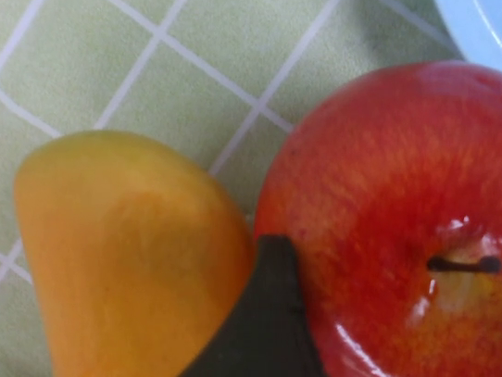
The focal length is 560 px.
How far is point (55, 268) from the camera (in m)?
0.149
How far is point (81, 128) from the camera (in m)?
0.191
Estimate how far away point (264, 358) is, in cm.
6.5
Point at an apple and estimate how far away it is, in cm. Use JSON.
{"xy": [410, 228], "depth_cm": 9.7}
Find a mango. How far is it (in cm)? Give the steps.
Location: (131, 247)
Edge pixels: (32, 277), (246, 226)
Span in the image = √((246 − 32)² + (277 − 226)²) = 220 px
Physical span ≈ 6.1 cm
Depth = focal length × physical span ÷ span in the image = 560 × 6.1 ÷ 220 = 15.5 cm
